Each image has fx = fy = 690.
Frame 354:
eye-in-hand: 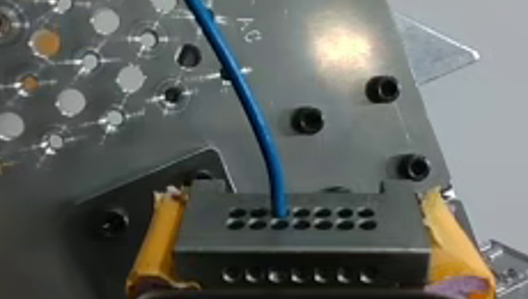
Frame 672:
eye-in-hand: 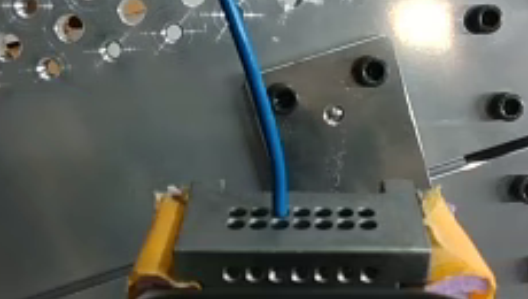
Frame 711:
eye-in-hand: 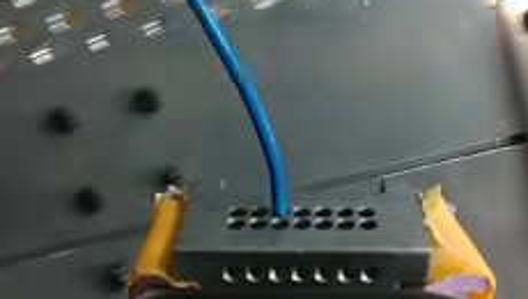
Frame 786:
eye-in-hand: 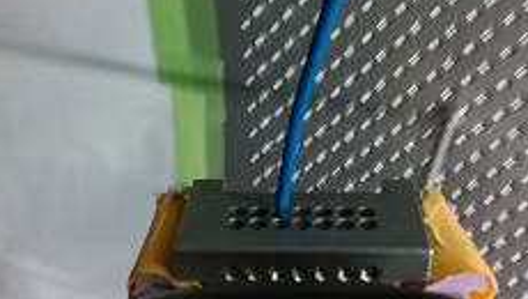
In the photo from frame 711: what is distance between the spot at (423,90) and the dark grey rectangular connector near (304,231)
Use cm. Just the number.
14.1
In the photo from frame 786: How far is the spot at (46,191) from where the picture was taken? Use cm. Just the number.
61.2
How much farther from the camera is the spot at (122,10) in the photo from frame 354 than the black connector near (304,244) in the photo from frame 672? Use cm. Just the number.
11.3
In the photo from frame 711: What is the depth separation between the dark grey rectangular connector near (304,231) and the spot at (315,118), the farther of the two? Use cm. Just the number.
13.1
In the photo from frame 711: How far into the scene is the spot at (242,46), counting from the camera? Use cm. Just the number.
24.1
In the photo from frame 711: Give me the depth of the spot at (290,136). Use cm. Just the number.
24.7
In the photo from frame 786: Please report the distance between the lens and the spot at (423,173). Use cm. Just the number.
44.3
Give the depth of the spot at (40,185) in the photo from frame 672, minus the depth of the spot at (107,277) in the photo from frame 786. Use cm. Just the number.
-40.7
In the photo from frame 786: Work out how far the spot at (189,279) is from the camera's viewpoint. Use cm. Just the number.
11.3
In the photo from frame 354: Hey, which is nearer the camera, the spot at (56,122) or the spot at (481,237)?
spot at (56,122)
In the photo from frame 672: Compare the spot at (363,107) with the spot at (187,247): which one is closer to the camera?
spot at (187,247)
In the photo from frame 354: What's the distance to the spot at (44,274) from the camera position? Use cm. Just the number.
22.7
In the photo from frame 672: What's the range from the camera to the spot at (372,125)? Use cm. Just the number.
22.5
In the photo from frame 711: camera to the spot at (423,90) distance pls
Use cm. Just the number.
24.2
